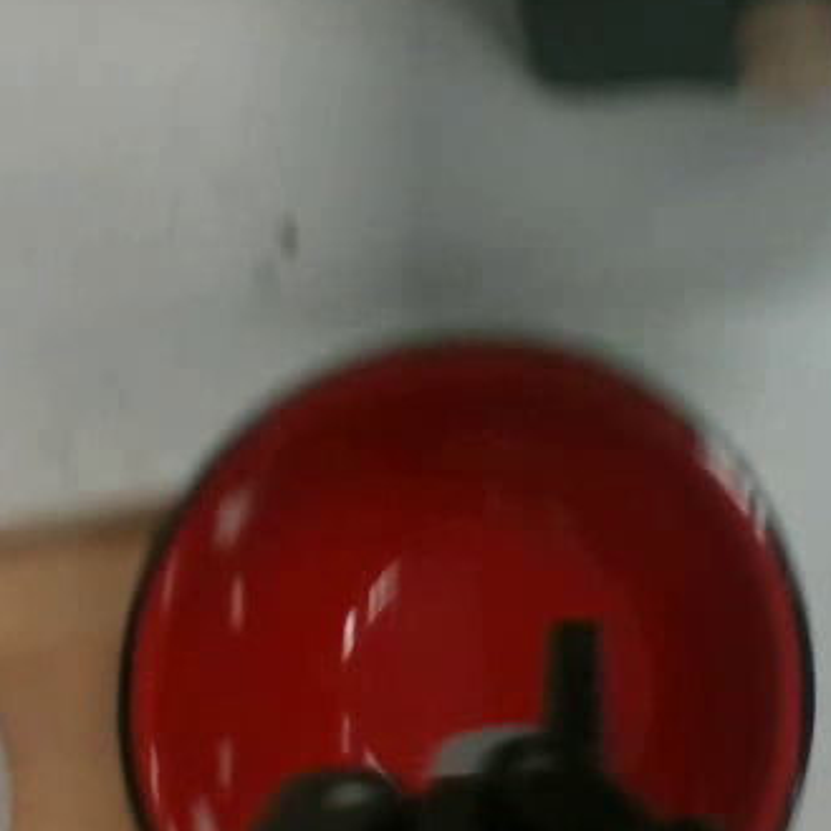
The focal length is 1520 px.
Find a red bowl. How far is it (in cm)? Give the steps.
Location: (354, 592)
Edge pixels: (125, 647), (791, 581)
Apparent size = √((791 - 125)² + (647 - 581)²) = 669 px
Physical size ≈ 15.6 cm
Depth = focal length · physical size / apparent size = 1520 · 15.6 / 669 = 35.4 cm
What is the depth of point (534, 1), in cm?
36.0
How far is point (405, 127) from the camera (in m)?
0.430
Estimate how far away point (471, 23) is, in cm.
43.4
